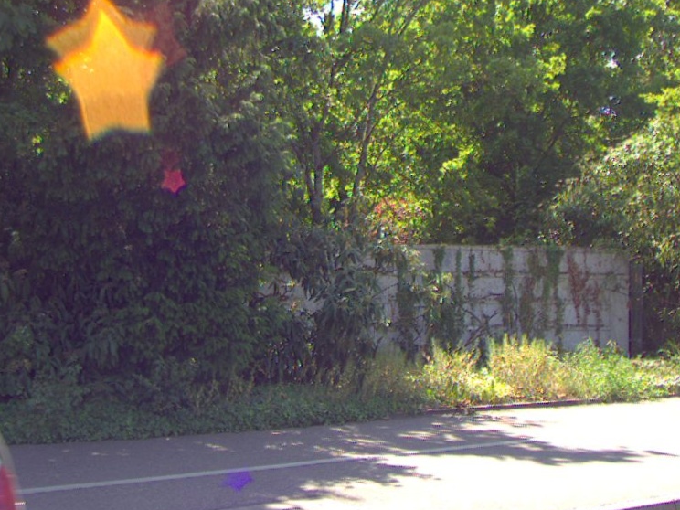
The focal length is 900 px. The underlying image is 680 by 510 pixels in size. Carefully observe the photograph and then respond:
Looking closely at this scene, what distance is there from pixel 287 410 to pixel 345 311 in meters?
1.91

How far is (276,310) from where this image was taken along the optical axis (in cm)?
1153

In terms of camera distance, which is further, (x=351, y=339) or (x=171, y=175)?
(x=351, y=339)

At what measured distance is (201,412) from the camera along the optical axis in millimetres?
9672

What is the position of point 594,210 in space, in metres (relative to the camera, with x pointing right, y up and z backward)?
(6.21, 1.01, -23.80)

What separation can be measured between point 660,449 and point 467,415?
90.2 inches

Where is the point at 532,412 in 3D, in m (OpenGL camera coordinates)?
(2.25, -1.82, -11.11)

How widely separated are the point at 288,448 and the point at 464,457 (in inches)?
60.3

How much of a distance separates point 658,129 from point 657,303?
3839mm

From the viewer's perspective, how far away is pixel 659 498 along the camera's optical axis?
23.0ft

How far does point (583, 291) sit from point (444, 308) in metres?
3.60

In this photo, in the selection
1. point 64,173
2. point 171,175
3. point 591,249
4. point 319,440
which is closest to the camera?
point 319,440

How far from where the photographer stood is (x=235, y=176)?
1075 cm

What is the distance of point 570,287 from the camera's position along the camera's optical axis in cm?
2147

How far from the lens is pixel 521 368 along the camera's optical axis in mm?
13907

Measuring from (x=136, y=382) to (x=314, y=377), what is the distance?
345 inches

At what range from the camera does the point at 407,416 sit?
10346mm

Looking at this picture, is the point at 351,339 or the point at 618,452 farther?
the point at 351,339

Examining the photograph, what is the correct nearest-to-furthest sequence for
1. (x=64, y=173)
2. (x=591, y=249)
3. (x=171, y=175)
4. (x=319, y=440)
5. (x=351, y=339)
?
1. (x=319, y=440)
2. (x=64, y=173)
3. (x=171, y=175)
4. (x=351, y=339)
5. (x=591, y=249)

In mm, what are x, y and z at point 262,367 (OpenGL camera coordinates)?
(-1077, -1483, -12267)

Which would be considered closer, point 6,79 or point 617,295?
point 6,79

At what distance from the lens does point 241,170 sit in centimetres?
1058

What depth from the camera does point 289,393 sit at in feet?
34.4
